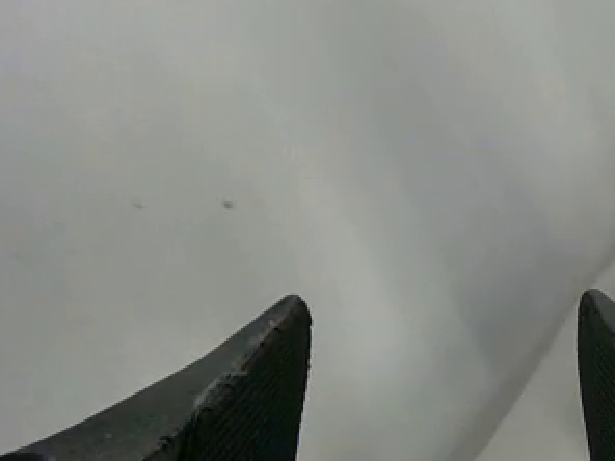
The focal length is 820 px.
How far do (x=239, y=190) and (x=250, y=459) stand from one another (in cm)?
17.3

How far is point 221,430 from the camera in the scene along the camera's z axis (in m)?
0.096

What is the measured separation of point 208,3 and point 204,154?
0.055 metres

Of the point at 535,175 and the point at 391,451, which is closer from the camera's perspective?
the point at 391,451

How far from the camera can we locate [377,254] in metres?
0.294

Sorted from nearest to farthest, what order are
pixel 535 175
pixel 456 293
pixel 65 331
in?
pixel 65 331 → pixel 456 293 → pixel 535 175

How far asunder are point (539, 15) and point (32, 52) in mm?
222

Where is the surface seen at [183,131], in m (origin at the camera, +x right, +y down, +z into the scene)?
(-0.039, -0.032, 0.270)

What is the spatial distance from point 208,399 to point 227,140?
186 millimetres

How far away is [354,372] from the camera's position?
279mm

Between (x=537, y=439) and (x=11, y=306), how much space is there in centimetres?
18.9

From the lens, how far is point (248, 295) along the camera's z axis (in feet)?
0.877

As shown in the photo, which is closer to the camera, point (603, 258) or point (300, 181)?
point (300, 181)

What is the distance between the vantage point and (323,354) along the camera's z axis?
27.5 cm

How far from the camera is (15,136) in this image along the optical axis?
247 mm

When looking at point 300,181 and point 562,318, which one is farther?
point 562,318

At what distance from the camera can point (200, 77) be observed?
27.8 cm

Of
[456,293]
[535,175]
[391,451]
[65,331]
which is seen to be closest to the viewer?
[65,331]

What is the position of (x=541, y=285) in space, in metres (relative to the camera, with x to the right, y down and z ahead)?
(0.096, 0.023, 0.328)

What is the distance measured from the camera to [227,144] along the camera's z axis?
0.277 meters

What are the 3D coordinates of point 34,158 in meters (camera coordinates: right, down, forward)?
(-0.077, -0.021, 0.247)

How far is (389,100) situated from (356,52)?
0.072 ft

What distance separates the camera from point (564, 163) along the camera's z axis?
13.81 inches
